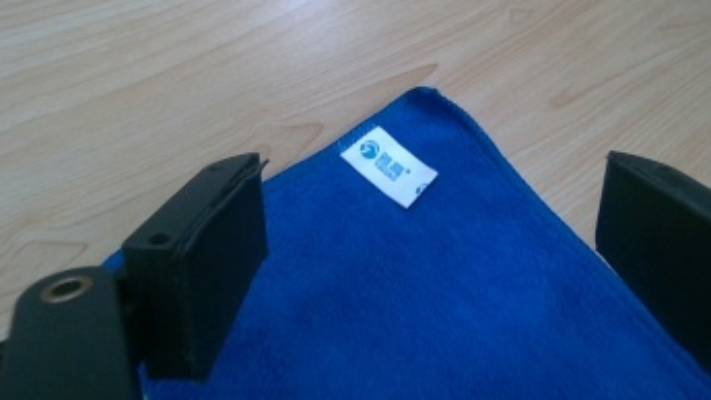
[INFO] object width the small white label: 20 millimeters
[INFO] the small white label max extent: 33 millimeters
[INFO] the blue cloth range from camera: 163 millimeters
